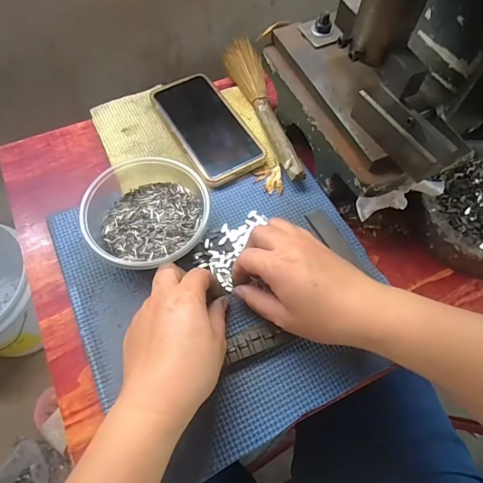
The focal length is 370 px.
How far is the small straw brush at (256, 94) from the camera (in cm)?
44.1
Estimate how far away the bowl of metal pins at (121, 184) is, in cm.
35.6
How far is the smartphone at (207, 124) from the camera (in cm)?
42.8
